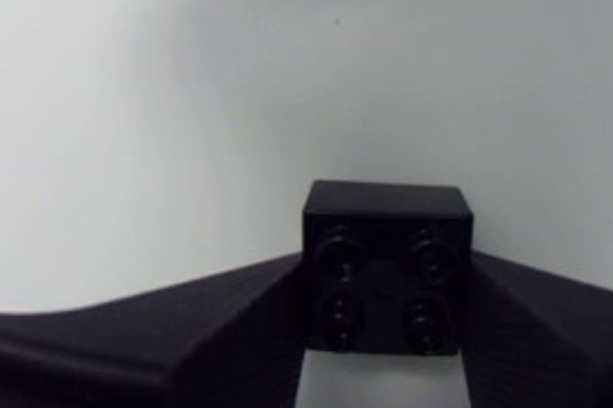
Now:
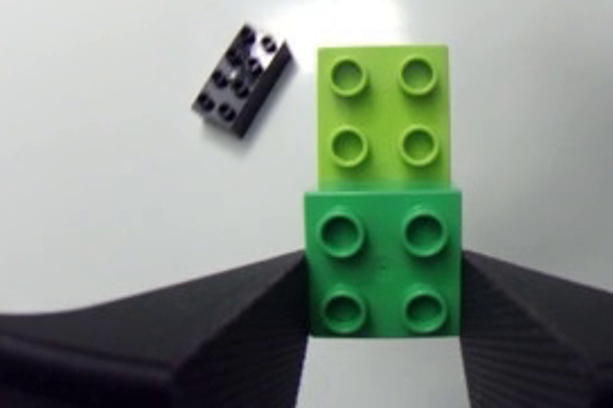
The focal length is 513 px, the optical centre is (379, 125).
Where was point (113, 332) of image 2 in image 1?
on the gripper
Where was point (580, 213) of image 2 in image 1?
out of view
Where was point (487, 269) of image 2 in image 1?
on the gripper
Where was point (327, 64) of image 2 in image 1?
moved
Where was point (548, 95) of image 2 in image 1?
out of view
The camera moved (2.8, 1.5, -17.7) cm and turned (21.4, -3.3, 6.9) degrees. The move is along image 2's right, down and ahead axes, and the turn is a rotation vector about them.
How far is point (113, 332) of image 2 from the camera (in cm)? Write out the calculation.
In image 1: it moves with the camera, so can't triangulate
Estimated depth ≈ 4.3 cm
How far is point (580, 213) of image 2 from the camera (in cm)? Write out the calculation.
In image 1: out of view, so can't triangulate
Estimated depth ≈ 26.3 cm
